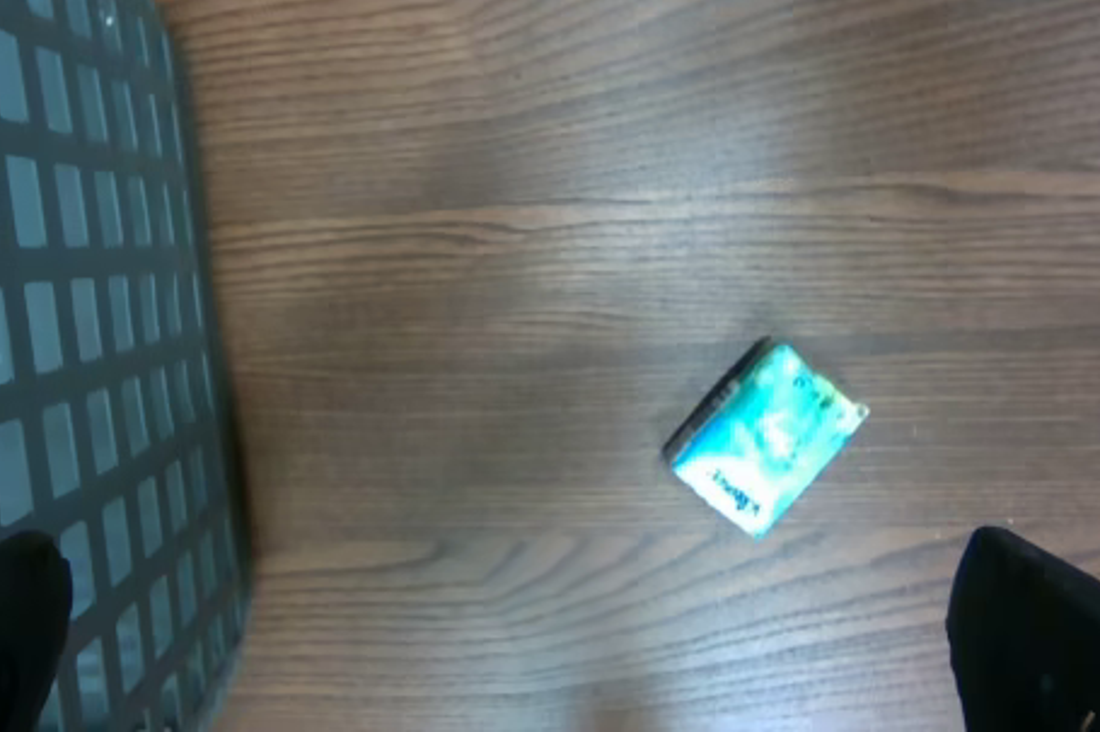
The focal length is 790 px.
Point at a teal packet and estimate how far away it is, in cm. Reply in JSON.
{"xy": [777, 419], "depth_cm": 33.5}
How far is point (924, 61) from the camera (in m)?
0.344
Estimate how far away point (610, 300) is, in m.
0.367
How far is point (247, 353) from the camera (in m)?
0.389
